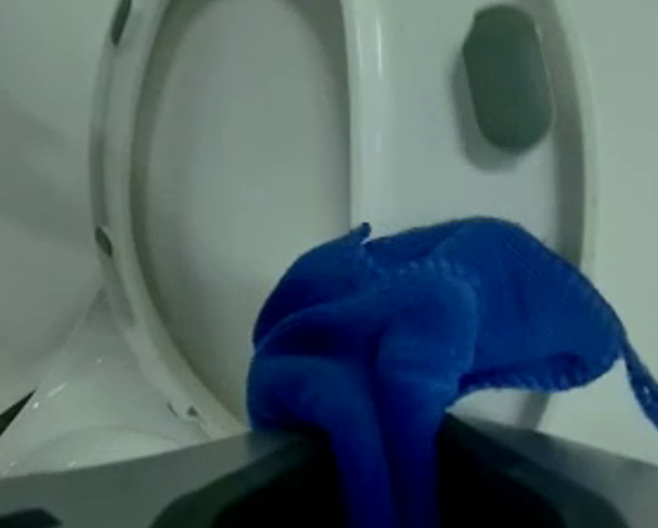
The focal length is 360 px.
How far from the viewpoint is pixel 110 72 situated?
236mm

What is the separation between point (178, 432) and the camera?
294 mm

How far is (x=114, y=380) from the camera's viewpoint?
33.1cm

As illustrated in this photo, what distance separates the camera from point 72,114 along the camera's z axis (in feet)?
1.62

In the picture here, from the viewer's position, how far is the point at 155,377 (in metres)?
0.32

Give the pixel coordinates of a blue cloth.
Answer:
[424, 325]
